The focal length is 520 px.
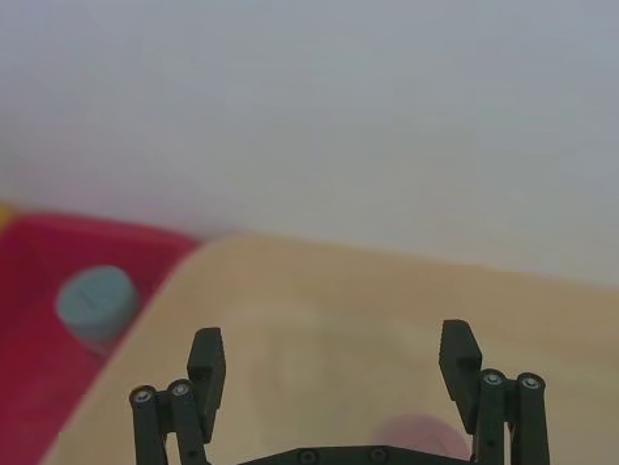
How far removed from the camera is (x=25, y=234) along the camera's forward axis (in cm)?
43.8

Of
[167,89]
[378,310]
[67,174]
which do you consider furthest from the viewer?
[67,174]

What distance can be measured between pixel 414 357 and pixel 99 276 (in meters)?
0.229

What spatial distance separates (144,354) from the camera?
0.331 meters

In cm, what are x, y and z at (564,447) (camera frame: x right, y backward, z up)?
(15.9, -31.3, -13.4)

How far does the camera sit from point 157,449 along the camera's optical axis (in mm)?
132

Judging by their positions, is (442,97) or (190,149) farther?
(190,149)

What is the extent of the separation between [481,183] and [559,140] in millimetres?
47

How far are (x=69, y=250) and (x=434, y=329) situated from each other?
30.4 centimetres

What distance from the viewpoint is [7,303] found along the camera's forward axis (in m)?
0.428

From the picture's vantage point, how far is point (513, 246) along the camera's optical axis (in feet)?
1.015

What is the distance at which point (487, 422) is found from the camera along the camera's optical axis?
13.7 centimetres

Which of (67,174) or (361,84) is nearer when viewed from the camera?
(361,84)

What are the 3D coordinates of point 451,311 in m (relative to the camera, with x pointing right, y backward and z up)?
(0.098, -0.353, -0.055)

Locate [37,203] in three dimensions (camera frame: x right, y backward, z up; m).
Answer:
(-0.238, -0.447, 0.026)

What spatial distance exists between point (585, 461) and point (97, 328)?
31.5cm

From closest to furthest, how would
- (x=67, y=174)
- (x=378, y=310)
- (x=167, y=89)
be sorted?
(x=167, y=89) < (x=378, y=310) < (x=67, y=174)

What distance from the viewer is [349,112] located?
0.945ft

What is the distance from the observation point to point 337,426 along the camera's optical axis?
0.341 m

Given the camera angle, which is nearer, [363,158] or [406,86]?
[406,86]

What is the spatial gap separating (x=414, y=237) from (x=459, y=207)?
3.9 centimetres

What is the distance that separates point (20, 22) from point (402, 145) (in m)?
0.255

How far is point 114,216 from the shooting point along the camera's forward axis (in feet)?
1.388
